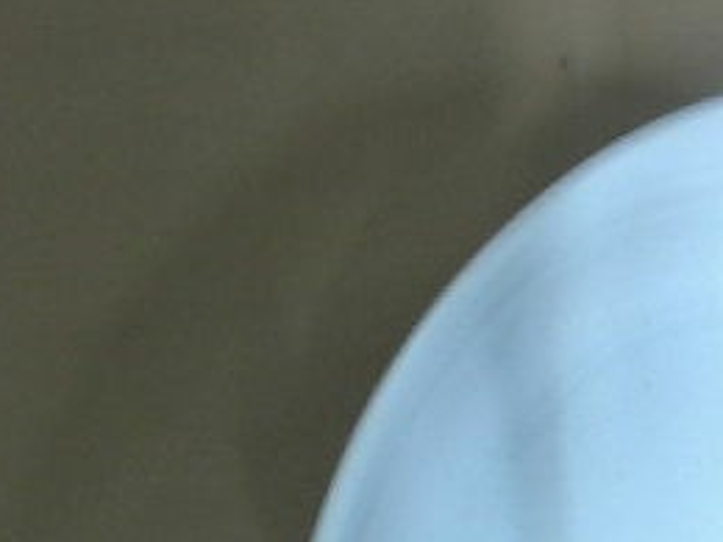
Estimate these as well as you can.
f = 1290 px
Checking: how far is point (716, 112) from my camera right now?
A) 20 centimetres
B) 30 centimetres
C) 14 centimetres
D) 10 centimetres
A)
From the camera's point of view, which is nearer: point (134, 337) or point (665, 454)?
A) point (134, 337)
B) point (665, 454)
A)
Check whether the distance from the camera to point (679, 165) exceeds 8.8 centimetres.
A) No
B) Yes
B)
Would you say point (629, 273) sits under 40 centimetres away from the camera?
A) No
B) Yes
B)
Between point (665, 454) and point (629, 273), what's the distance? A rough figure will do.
4 centimetres
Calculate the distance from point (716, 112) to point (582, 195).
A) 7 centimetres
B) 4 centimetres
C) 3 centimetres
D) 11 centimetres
C)
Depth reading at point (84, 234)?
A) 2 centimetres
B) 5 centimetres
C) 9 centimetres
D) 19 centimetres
D)
